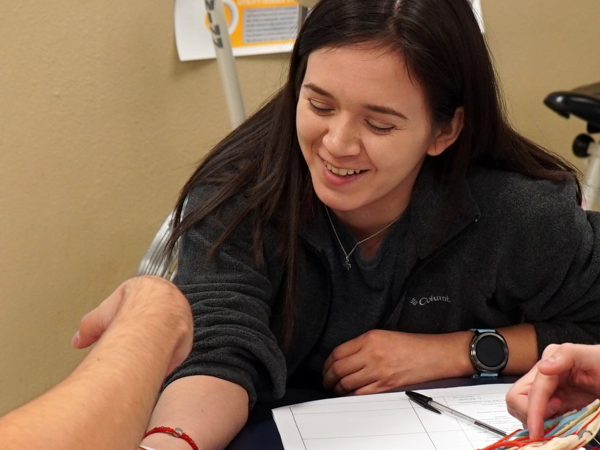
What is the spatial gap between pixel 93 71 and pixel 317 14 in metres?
0.90

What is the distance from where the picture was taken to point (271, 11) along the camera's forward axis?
2.80 meters

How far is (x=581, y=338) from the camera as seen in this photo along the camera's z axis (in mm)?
1796

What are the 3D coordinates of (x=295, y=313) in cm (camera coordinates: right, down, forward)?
(-1, 11, 174)

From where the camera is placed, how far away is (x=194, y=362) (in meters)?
1.54

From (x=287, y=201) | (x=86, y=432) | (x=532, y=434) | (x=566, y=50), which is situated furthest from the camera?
(x=566, y=50)

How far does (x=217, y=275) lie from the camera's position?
1693mm

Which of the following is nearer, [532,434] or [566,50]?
[532,434]

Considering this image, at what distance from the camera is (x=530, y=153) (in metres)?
1.93

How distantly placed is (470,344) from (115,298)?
0.52 meters

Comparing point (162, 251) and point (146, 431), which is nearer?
point (146, 431)

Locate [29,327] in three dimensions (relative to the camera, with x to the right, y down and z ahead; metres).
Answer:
(-0.51, 0.19, 2.67)

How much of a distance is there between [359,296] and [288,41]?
1.14m

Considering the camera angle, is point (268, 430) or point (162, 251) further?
point (162, 251)

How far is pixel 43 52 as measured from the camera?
2535 millimetres

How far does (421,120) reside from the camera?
1776mm

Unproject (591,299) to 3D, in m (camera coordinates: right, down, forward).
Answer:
(0.37, 0.09, 1.80)

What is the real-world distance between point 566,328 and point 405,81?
14.7 inches

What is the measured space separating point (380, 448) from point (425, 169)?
0.52 meters

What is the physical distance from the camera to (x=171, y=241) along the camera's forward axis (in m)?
1.77

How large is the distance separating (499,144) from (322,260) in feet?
0.96

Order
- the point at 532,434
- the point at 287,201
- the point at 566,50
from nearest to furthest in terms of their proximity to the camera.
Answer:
the point at 532,434 < the point at 287,201 < the point at 566,50

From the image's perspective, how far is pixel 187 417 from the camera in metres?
1.42
